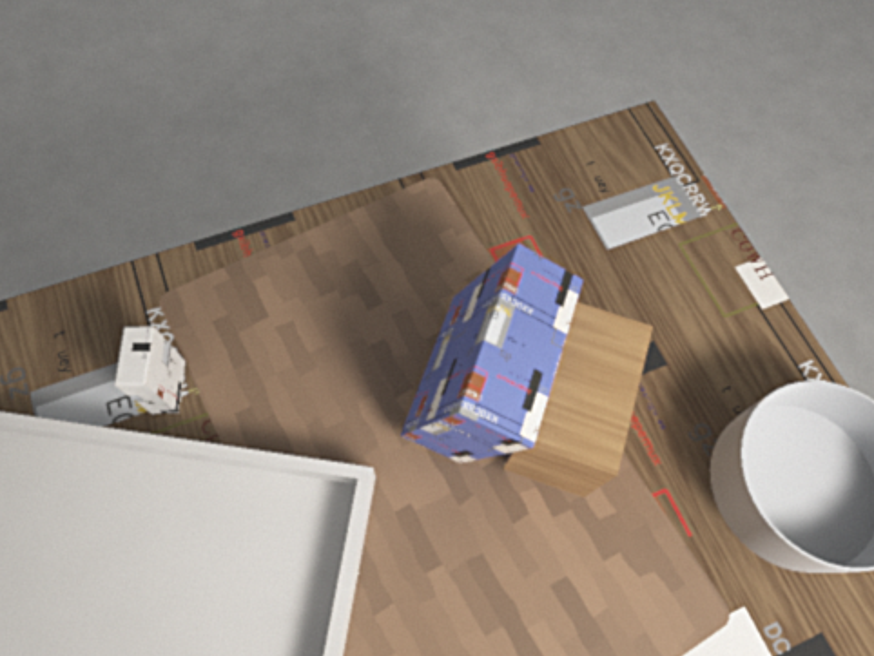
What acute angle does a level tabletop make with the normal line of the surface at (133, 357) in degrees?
90
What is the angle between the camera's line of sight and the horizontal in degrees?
65
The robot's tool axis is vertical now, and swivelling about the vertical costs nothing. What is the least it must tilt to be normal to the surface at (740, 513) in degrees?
88
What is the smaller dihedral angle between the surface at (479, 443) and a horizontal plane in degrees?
90
